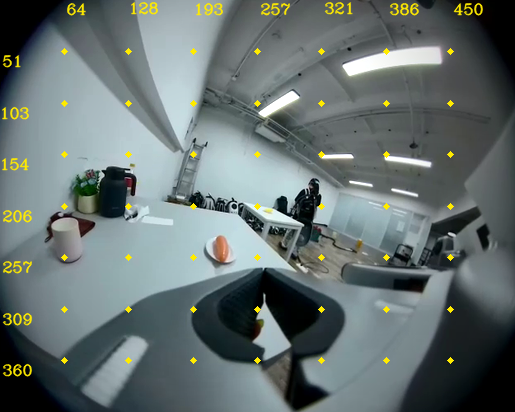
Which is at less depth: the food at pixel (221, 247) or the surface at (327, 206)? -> The food at pixel (221, 247)
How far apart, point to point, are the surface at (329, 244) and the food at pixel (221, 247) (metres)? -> 4.36 metres
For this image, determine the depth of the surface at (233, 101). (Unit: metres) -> 2.83 metres
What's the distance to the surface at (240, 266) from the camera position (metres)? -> 0.45 metres
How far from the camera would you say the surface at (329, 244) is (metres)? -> 3.78 metres
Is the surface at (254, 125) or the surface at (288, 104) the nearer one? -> The surface at (288, 104)
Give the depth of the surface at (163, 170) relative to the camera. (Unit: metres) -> 1.89 metres
